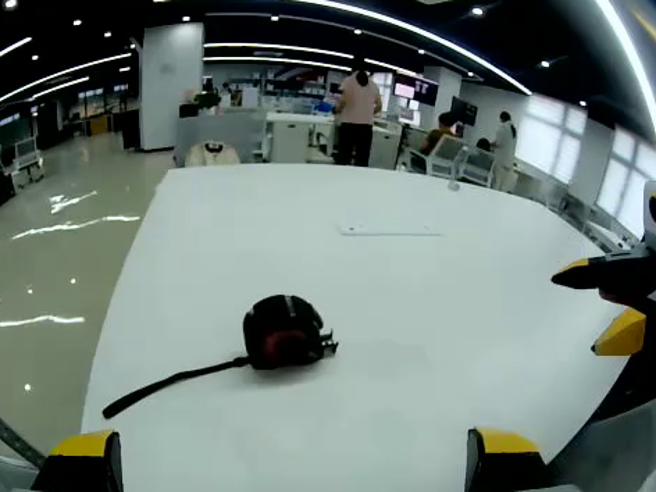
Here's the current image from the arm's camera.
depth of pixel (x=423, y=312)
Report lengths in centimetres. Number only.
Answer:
45.7
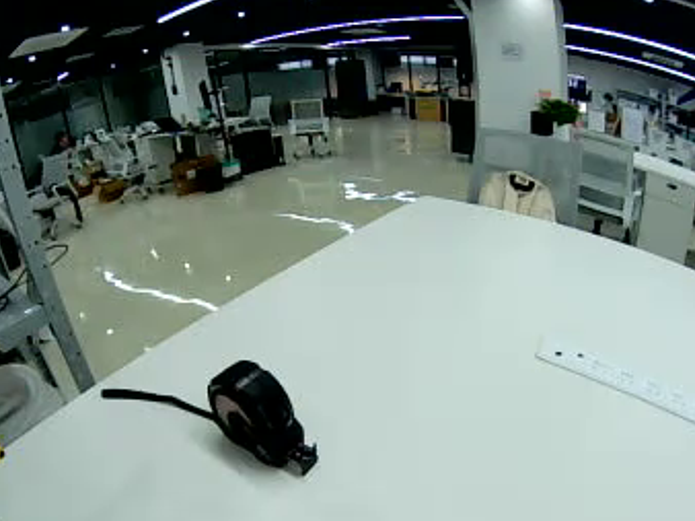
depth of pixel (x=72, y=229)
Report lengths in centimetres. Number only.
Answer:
396.8
